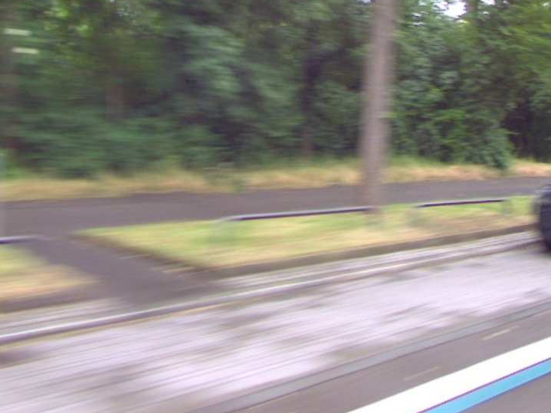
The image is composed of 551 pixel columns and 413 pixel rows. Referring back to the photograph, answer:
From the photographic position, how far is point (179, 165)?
15.5 meters

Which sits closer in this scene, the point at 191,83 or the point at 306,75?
the point at 191,83

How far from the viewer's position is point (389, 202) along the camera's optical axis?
46.6ft

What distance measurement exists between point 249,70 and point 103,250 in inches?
339

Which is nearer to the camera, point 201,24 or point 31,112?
point 31,112

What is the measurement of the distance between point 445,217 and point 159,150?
19.4 ft

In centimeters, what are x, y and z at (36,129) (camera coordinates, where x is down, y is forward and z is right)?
(-132, 1322, -431)

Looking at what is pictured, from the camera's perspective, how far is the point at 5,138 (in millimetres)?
13667

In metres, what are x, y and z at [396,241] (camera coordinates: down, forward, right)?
(0.42, 10.11, 1.50)

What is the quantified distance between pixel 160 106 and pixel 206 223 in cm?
619

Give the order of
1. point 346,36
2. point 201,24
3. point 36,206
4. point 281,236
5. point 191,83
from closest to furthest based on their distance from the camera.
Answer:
1. point 281,236
2. point 36,206
3. point 201,24
4. point 191,83
5. point 346,36

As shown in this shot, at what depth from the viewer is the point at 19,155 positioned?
13.7 meters

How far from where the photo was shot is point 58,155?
13448 mm

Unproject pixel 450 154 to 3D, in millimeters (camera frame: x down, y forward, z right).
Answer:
(-1743, 27036, 5841)

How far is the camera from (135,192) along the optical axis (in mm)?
13859

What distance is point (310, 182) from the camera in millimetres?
17758

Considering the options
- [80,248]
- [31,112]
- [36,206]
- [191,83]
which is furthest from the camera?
[191,83]

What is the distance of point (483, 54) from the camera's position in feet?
86.8

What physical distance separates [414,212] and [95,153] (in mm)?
5651

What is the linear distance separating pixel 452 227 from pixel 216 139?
7024mm

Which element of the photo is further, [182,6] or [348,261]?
[182,6]

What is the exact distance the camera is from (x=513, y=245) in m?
11.5

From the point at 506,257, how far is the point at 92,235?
5.35 meters
